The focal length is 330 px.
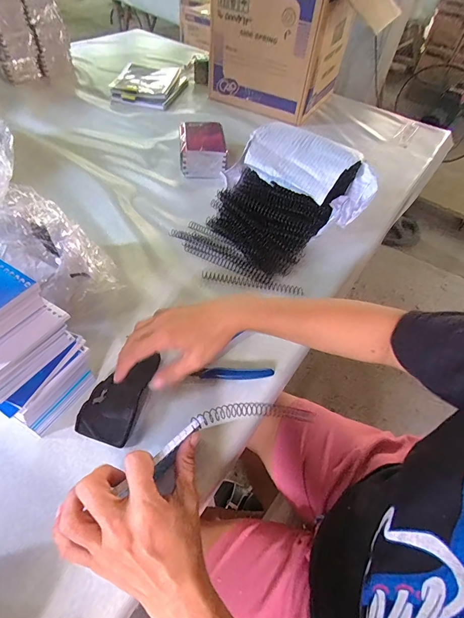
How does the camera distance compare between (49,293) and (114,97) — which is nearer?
(49,293)

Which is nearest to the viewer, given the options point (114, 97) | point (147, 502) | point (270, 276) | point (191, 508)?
point (147, 502)

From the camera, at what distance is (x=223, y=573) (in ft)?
1.398

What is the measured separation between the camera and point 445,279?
1.721 metres

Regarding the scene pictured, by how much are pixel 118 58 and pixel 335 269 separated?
3.977 feet

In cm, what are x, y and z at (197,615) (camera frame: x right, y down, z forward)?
(-2.5, 22.6, 24.2)

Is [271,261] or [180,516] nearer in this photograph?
[180,516]

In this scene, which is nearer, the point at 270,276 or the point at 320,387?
the point at 270,276

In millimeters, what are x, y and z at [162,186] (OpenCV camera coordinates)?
(-139, -245, 660)

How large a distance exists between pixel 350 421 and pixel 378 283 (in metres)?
1.193

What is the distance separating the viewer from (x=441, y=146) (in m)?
0.907

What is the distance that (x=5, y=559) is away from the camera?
0.294 m

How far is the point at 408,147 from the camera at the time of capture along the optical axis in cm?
85.5

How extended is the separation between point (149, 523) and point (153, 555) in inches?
0.88

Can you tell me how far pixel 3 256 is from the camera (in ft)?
1.269

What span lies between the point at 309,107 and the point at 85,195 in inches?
25.40

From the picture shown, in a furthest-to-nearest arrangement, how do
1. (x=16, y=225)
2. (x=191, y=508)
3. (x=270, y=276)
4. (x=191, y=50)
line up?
(x=191, y=50) → (x=270, y=276) → (x=16, y=225) → (x=191, y=508)

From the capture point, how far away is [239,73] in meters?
0.840

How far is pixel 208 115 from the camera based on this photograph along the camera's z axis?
34.29 inches

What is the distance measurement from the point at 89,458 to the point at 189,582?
16.0 centimetres

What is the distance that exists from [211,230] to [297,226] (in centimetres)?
14.7

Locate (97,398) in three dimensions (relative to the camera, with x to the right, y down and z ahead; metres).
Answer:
(-0.153, 0.102, 0.375)

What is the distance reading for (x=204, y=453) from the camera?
0.359 m
